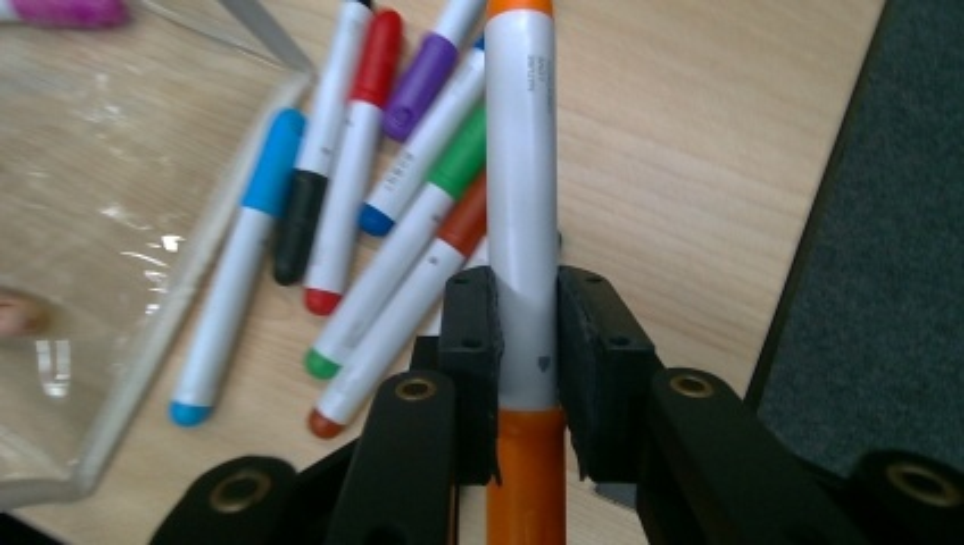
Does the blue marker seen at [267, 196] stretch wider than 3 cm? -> no
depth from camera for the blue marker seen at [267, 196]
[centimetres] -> 20.1 cm
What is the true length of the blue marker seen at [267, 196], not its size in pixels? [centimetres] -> 13.4 cm
